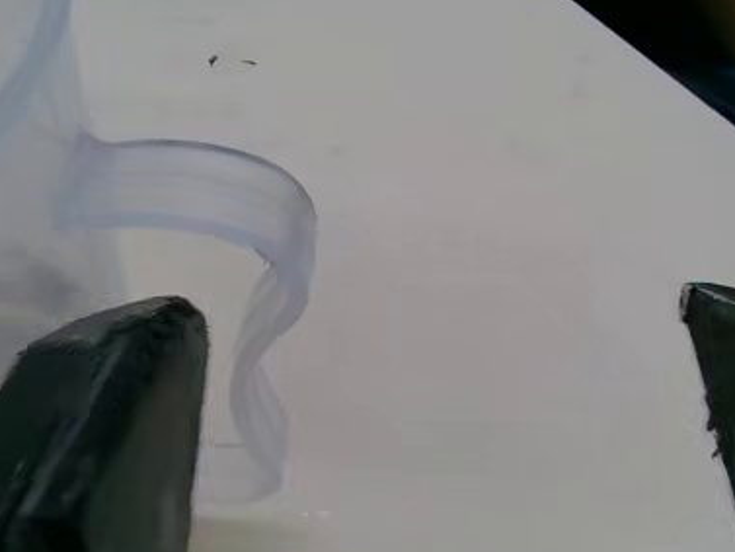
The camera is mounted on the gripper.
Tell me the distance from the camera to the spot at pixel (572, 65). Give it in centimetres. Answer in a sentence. The z-distance from the camera to the spot at pixel (572, 65) is 26.3 centimetres.
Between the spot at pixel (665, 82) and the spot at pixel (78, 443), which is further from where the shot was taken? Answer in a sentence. Of the spot at pixel (78, 443) and the spot at pixel (665, 82), the more remote from the camera is the spot at pixel (665, 82).
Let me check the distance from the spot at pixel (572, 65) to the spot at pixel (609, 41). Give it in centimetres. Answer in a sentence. The distance from the spot at pixel (572, 65) to the spot at pixel (609, 41) is 2.4 centimetres.
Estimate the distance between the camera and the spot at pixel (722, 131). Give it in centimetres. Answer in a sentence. From the lens, the spot at pixel (722, 131) is about 24.6 centimetres away.
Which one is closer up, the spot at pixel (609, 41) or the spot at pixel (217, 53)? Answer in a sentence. Looking at the spot at pixel (609, 41) and the spot at pixel (217, 53), what sits nearer the lens is the spot at pixel (217, 53).
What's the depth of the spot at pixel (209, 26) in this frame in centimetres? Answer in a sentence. From the viewpoint of this photo, the spot at pixel (209, 26) is 24.6 centimetres away.
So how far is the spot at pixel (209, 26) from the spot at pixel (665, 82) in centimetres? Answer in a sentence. The actual distance between the spot at pixel (209, 26) and the spot at pixel (665, 82) is close to 15.4 centimetres.
